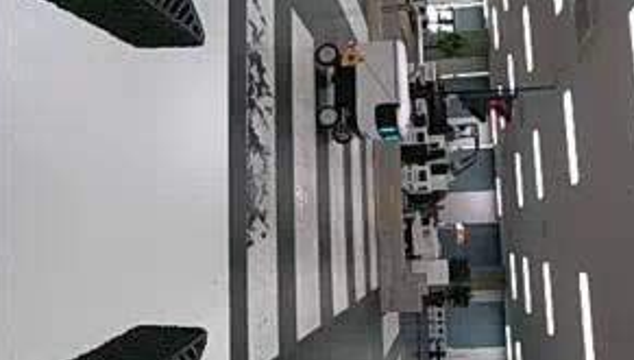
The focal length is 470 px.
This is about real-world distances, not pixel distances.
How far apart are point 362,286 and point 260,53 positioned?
321.0cm

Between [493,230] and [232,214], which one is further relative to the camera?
[493,230]

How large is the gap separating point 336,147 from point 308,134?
0.828m

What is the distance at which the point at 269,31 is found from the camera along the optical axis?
2.874m

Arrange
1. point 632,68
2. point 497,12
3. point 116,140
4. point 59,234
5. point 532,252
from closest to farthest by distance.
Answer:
point 59,234 → point 116,140 → point 632,68 → point 532,252 → point 497,12

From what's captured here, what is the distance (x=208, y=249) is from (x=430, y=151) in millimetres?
9099

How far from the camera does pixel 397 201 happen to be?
7.512 m

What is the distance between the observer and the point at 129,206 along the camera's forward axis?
41.2cm

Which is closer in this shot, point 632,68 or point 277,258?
point 277,258

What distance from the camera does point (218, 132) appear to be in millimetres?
571

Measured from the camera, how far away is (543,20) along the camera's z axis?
7.001 metres

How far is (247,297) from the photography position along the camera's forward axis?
2377 millimetres

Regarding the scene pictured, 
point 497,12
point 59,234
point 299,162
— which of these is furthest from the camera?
point 497,12

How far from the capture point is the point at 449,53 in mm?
11613

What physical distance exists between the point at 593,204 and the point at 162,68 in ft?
18.794

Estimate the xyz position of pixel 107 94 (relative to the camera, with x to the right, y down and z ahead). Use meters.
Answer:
(-0.161, -0.066, 0.395)

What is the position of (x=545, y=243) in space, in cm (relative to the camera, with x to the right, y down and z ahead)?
(392.5, 108.9, 765.6)

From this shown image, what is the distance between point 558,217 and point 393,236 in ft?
8.355

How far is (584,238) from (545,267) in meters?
2.342

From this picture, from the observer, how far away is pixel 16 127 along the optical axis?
1.036 feet

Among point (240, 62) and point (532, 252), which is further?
point (532, 252)

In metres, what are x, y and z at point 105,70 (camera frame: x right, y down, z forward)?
(-0.163, -0.085, 0.395)

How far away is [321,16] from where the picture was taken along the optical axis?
4099mm
